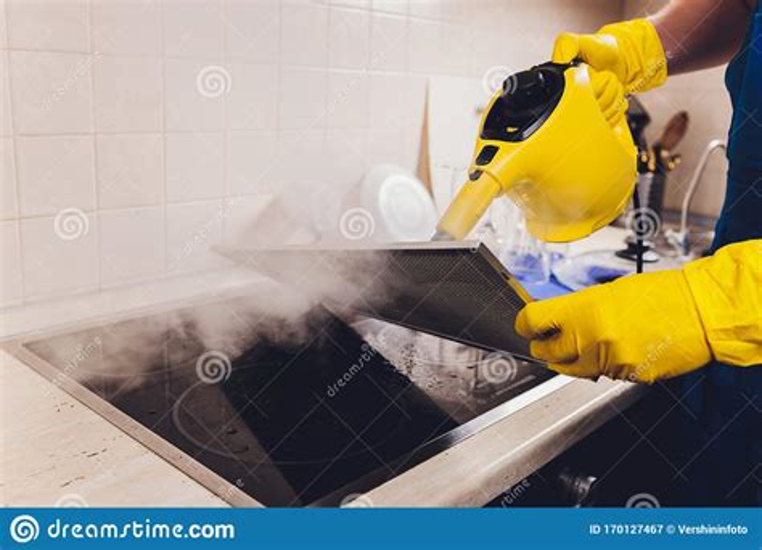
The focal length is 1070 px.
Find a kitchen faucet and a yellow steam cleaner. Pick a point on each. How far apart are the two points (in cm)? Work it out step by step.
Kitchen faucet: at (693, 184), depth ≈ 197.5 cm
Yellow steam cleaner: at (547, 158), depth ≈ 119.3 cm
Gap across the image ≈ 39.3 cm
Depth gap = 197.5 − 119.3 = 78.2 cm
Total distance = √(gap across the image² + depth gap²) = √(39.3² + 78.2²) = 87.5 cm
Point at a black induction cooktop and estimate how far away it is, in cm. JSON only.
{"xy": [291, 394], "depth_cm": 120.4}
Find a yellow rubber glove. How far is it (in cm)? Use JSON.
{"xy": [618, 61], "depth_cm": 132.3}
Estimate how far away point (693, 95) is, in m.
2.17
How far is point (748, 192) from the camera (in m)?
1.24
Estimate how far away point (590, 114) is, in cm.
120.6
